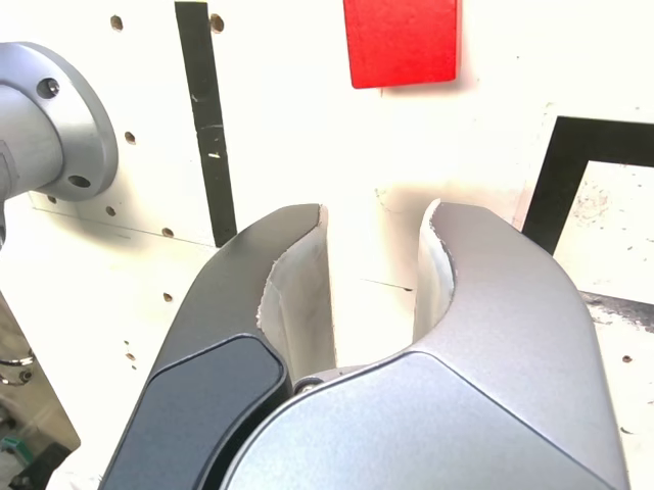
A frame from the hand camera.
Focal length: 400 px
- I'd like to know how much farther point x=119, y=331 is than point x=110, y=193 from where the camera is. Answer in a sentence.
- Point x=119, y=331 sits deeper in the scene than point x=110, y=193, by 9.2 centimeters.
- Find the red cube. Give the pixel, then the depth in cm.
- x=400, y=42, 14.4 centimeters
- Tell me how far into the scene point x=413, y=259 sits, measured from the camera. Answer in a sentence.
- Looking through the camera, point x=413, y=259 is about 23.5 centimeters away.
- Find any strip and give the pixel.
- x=209, y=134
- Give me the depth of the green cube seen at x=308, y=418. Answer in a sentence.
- I can't see the green cube here.
